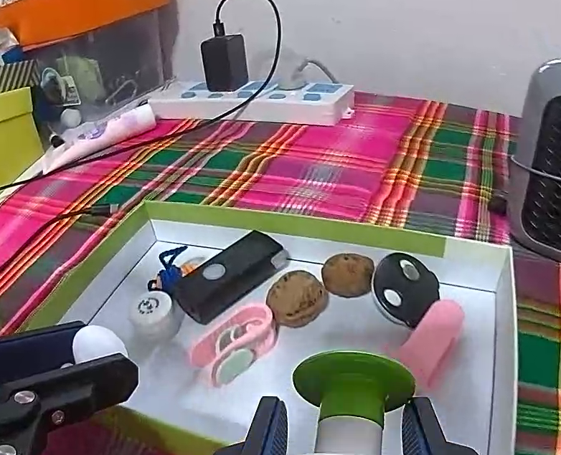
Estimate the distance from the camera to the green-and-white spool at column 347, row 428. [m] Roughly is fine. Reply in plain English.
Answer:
From the viewpoint of this photo, the green-and-white spool at column 347, row 428 is 0.10 m away.
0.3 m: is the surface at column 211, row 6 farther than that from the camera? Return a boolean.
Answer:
true
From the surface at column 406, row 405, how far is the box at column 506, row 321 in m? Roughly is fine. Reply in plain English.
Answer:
The Euclidean distance from the surface at column 406, row 405 to the box at column 506, row 321 measures 0.11 m.
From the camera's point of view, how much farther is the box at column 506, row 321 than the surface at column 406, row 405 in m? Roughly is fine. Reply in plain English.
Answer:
The additional distance from the camera to the box at column 506, row 321, beyond the surface at column 406, row 405, is 0.08 m.
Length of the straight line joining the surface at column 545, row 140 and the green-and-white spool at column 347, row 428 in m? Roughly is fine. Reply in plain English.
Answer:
The vector from the surface at column 545, row 140 to the green-and-white spool at column 347, row 428 has a length of 0.21 m.
